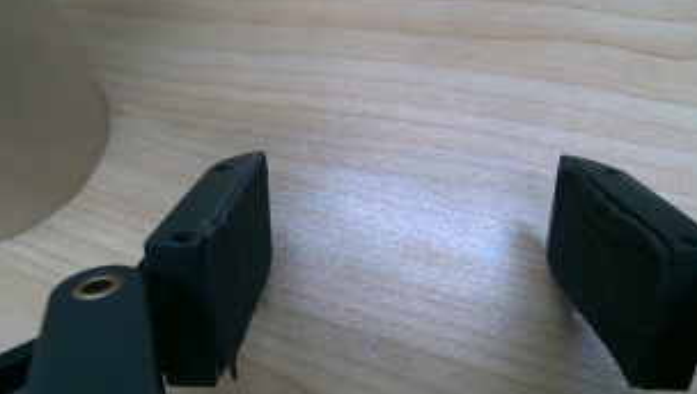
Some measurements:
Compare the depth of the surface at (611, 117) and the surface at (312, 356); which is closer to the camera? Answer: surface at (312, 356)
Find the distance between the surface at (592, 166) and the camera. Report lengths in centimetres. Just the number. Answer: 8.5
What's the camera's distance to the surface at (262, 347), in centimetres? Just the number. Answer: 9.9
Quick check: how far is the surface at (510, 124) from the surface at (166, 331), in centimetres? Just the number. Answer: 9.0
Ranking the surface at (510, 124) and the surface at (166, 331) by distance from the camera, which comes out farther? Answer: surface at (510, 124)
Is distance camera to the surface at (10, 239) smaller than 27 cm? Answer: yep
